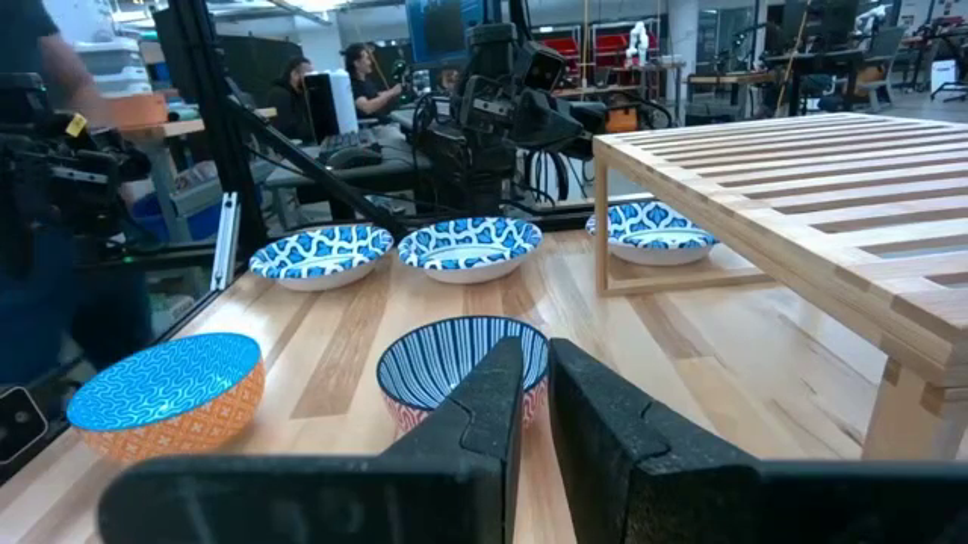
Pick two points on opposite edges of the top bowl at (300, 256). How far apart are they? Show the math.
True size ≈ 16.8 cm
Opposite edges: (252, 271), (390, 247)
Size in pixels = sqrt((390 - 252)^2 + (271 - 247)^2) = 140 px
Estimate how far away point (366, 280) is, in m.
0.625
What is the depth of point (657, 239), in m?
0.664
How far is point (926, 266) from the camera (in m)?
0.154
